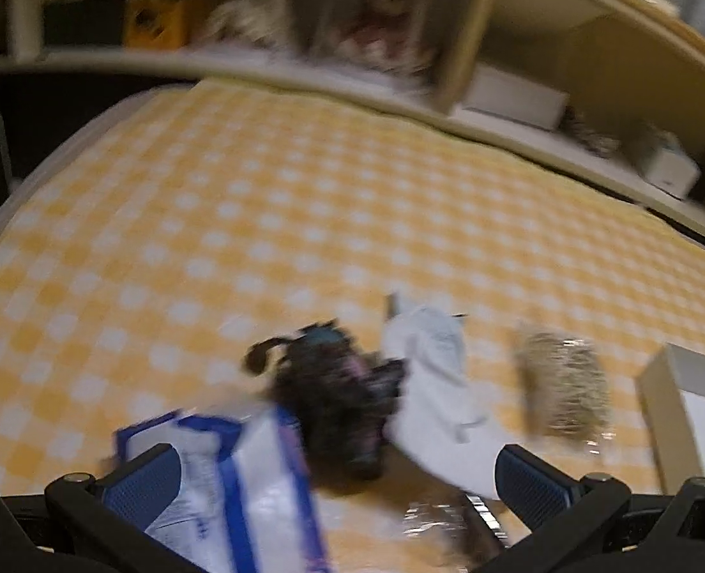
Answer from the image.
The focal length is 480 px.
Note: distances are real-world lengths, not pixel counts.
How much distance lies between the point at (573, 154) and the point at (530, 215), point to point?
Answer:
~0.235 m
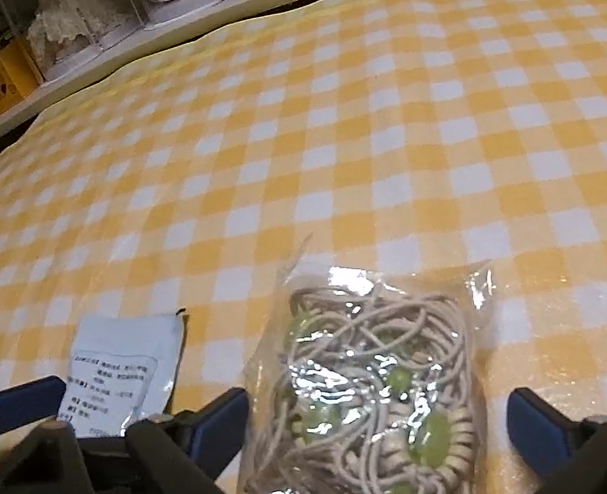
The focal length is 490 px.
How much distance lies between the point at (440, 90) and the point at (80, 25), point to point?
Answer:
~0.514 m
